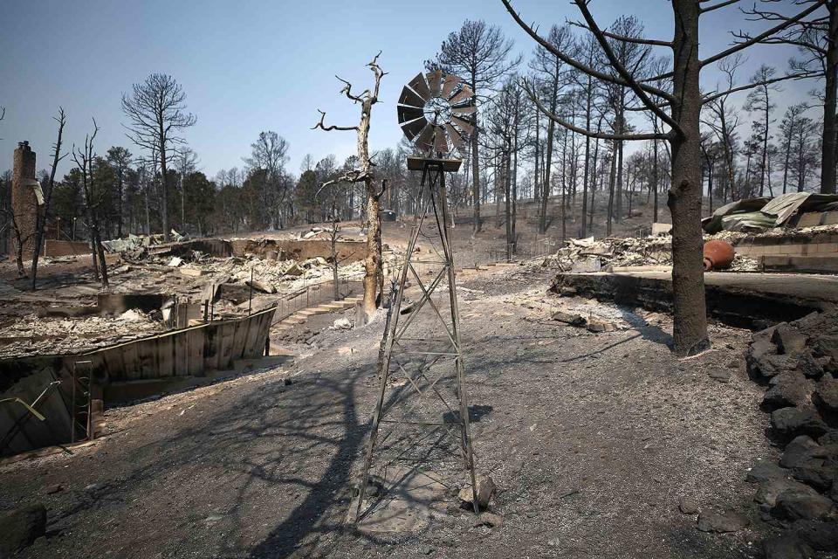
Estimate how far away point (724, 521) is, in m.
3.094
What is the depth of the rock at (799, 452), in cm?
340.2
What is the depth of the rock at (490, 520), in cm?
389.1
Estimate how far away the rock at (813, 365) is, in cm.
410.7
